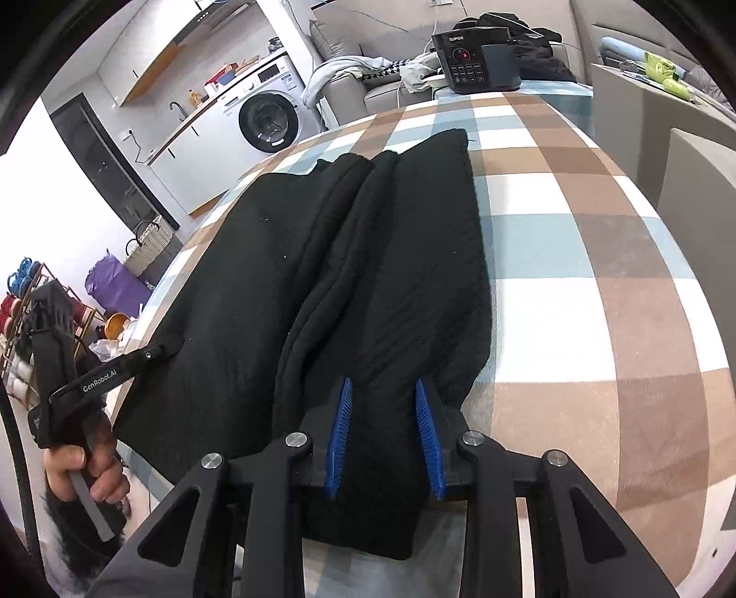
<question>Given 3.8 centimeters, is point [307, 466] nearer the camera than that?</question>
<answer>No.</answer>
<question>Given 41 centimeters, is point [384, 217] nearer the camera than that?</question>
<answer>Yes.</answer>
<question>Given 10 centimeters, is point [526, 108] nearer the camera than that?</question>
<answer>No.</answer>
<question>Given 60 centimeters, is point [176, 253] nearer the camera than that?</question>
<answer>No.</answer>
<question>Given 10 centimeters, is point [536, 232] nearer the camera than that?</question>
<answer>No.</answer>
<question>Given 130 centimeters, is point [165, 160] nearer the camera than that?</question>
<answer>No.</answer>
